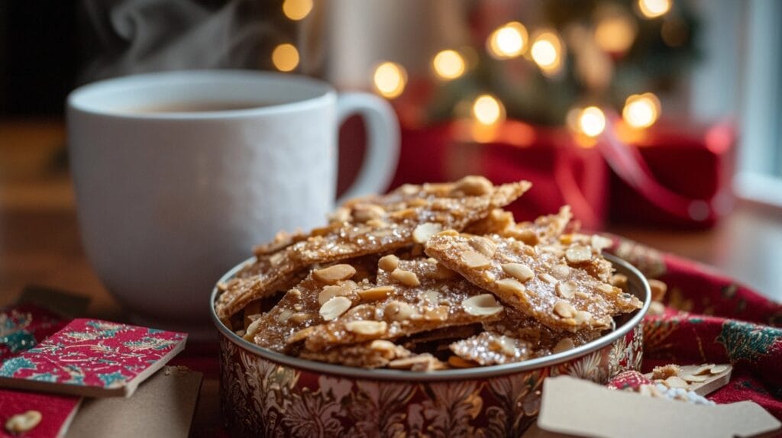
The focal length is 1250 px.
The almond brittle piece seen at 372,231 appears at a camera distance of 0.469 m.
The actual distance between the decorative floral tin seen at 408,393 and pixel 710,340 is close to 0.146 m.
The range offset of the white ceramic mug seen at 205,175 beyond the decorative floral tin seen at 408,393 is 0.119 m.
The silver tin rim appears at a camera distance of 0.397 m.
